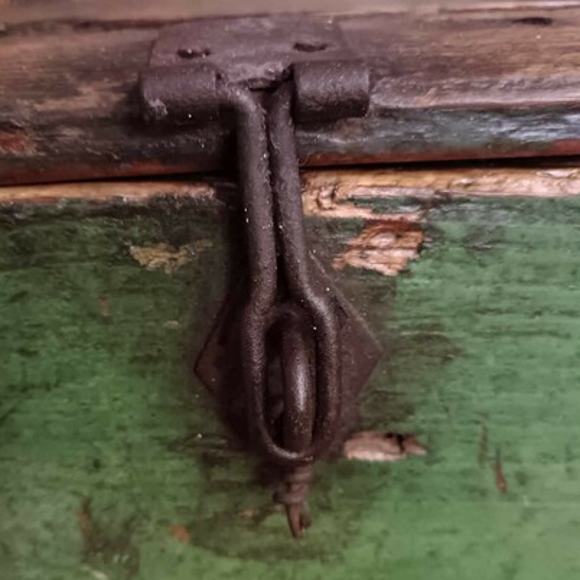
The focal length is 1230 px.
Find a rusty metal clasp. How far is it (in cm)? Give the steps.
Pixel: (279, 254)
Endpoints: (240, 20), (309, 523)
Size in pixels = √((309 − 240)² + (523 − 20)²) = 508 px
Physical size ≈ 12.0 cm
Depth = focal length × physical size / size in pixels = 1230 × 12.0 / 508 = 29.1 cm
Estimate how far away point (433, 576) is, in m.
0.335
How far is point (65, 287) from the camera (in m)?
0.306
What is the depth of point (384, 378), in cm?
31.4
